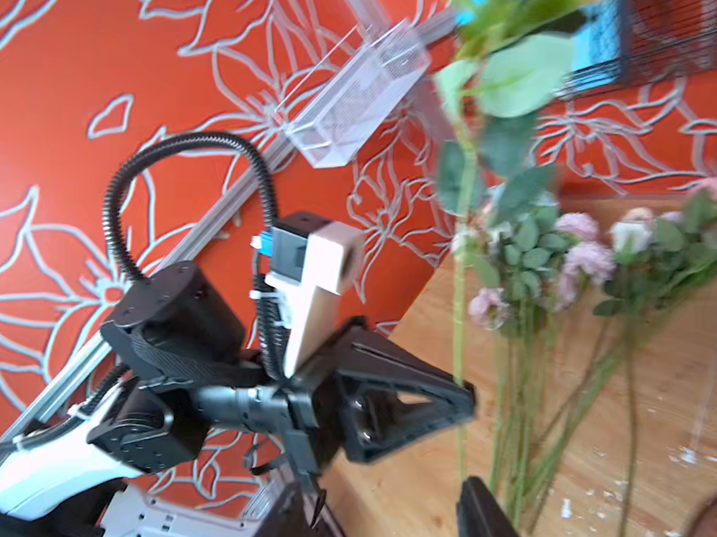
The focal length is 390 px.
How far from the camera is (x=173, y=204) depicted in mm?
702

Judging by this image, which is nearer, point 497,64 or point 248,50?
point 497,64

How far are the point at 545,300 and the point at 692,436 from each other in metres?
0.256

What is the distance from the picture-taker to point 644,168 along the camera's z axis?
0.632 meters

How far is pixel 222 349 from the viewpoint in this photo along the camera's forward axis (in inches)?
10.58

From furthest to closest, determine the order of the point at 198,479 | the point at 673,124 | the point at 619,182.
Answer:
the point at 198,479, the point at 619,182, the point at 673,124

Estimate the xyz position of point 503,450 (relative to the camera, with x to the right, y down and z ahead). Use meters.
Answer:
(0.204, 0.239, 0.528)

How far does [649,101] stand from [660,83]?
0.102 feet

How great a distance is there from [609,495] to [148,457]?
0.465m

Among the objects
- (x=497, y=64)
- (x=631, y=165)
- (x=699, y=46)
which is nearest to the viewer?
(x=497, y=64)

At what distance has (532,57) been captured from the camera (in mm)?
164

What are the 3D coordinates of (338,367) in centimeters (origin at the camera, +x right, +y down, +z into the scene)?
(-1.1, 5.5, 23.0)

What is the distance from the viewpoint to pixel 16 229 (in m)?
0.611

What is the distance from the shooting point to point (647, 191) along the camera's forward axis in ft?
2.148

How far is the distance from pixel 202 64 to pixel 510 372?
705mm

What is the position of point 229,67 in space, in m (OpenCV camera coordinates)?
(-0.226, -0.332, 0.712)

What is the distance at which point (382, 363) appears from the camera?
0.762 feet

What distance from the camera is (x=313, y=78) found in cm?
78.2

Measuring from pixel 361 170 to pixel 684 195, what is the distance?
0.586m

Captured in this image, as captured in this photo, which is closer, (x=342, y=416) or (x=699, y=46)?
(x=342, y=416)

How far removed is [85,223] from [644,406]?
0.832 meters

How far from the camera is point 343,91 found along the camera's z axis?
64.0 cm

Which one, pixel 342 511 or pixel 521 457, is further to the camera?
pixel 342 511
